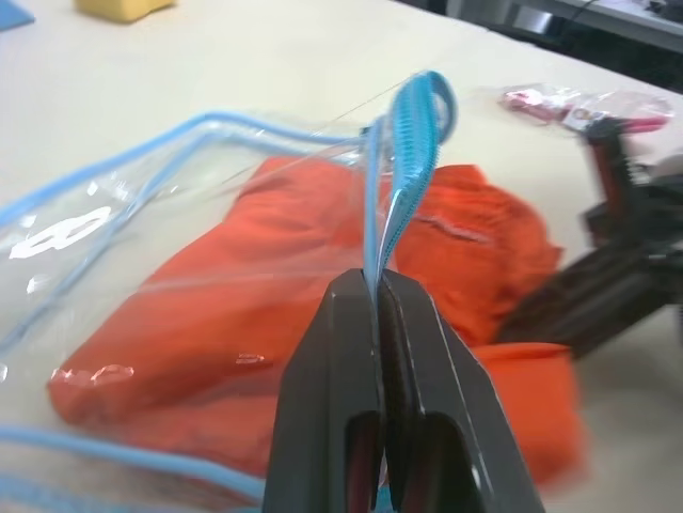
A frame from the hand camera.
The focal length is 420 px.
- viewer distance to the point at column 467, row 288: 211 millimetres
- the point at column 335, row 376 depth from viewpoint: 61 millimetres
- lens-to-point at column 409, row 193 distance: 97 millimetres
- the point at column 660, row 261 depth (from camera): 148 millimetres
- the point at column 321, row 330 z-depth: 71 millimetres
- far object the point at column 647, row 27 vs the point at column 136, row 25: The point at column 647, row 27
- real distance the point at column 136, row 25 to the point at column 467, row 288: 469 millimetres
